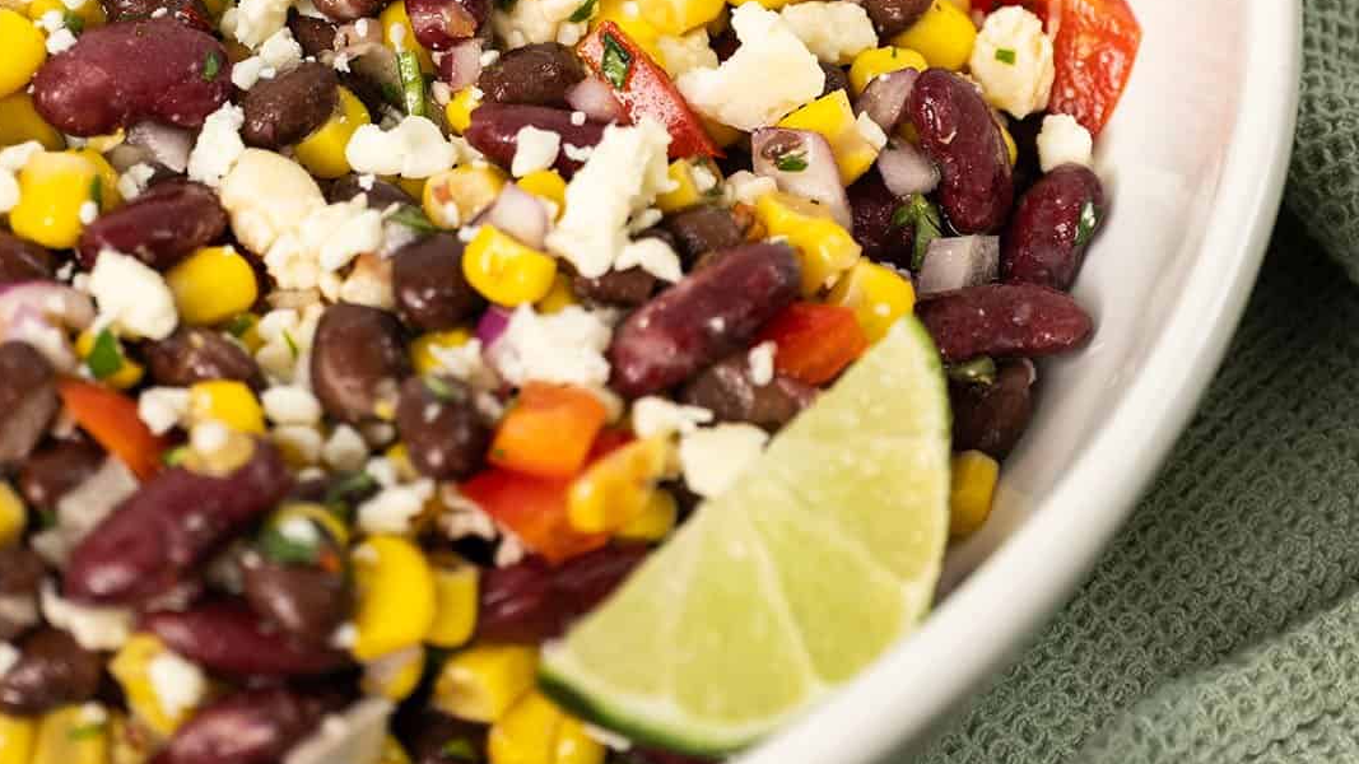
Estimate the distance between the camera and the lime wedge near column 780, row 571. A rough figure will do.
26 cm
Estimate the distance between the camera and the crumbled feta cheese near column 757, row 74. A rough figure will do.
29 cm
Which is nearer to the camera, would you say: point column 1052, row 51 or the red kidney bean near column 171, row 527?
the red kidney bean near column 171, row 527
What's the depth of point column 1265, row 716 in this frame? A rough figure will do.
28 cm
